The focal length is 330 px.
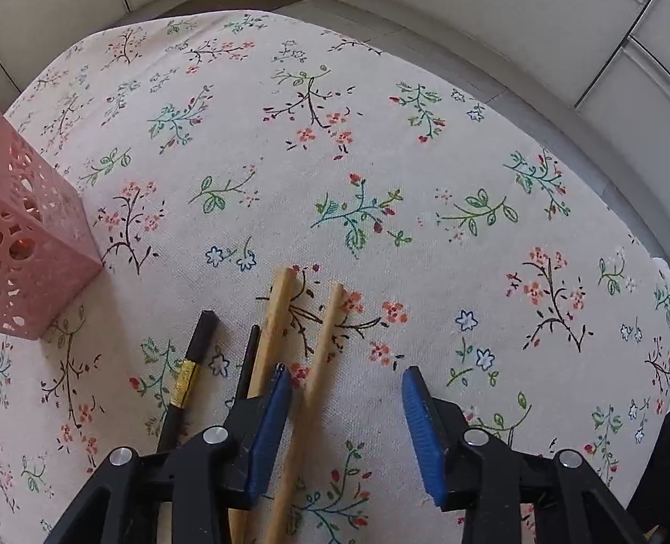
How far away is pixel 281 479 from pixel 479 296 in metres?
0.114

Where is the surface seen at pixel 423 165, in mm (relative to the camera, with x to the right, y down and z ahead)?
(45, -56, 158)

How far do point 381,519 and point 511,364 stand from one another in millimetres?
88

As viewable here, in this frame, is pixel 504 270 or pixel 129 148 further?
pixel 129 148

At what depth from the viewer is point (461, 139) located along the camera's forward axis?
0.543 feet

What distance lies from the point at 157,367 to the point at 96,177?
130 millimetres

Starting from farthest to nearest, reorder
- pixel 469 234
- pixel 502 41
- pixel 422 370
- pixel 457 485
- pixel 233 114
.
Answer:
pixel 502 41, pixel 233 114, pixel 469 234, pixel 422 370, pixel 457 485

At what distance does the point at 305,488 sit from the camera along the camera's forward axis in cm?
10.8

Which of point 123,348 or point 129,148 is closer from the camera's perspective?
point 123,348

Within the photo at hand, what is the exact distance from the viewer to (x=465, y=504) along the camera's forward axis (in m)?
0.059

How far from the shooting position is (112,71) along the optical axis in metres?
0.200

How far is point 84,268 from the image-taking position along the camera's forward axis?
0.128 m

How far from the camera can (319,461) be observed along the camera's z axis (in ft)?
0.367

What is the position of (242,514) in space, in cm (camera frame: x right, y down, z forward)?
(-3.9, 9.7, 10.1)

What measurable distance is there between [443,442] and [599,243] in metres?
0.163

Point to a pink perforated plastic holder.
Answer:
(5,252)

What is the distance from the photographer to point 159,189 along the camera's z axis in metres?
0.153

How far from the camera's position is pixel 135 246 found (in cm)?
14.2
